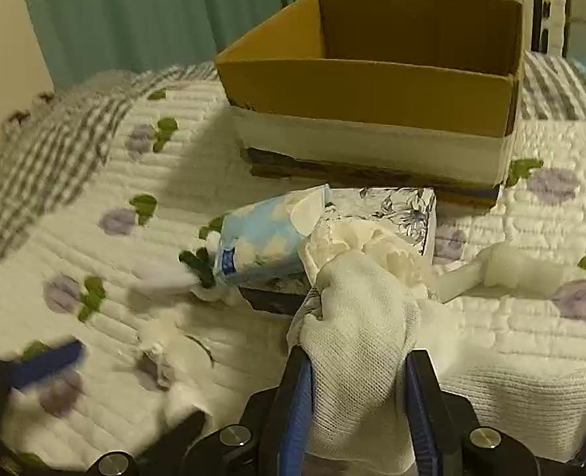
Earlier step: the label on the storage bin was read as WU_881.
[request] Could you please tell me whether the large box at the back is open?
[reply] Yes, it is open.
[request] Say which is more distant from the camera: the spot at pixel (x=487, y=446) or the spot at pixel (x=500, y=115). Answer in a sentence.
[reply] Comparing the spot at pixel (x=487, y=446) with the spot at pixel (x=500, y=115), the object at greater depth is the spot at pixel (x=500, y=115).
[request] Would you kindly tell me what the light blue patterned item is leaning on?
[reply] The box with a black-and-white floral pattern.
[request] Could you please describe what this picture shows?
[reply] A dark gripper is at a white knitted item on a quilted, flower-patterned cloth, with a light blue patterned item, other pale items and an open box nearby.
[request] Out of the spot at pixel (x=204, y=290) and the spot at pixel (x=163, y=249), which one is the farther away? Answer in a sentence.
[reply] Comparing the spot at pixel (x=163, y=249) and the spot at pixel (x=204, y=290), the more distant object is the spot at pixel (x=163, y=249).
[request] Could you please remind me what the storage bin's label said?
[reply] The storage bin's label said WU_881.
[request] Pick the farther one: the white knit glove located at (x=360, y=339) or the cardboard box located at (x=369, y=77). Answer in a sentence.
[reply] Of the white knit glove located at (x=360, y=339) and the cardboard box located at (x=369, y=77), the camera is farther from the cardboard box.
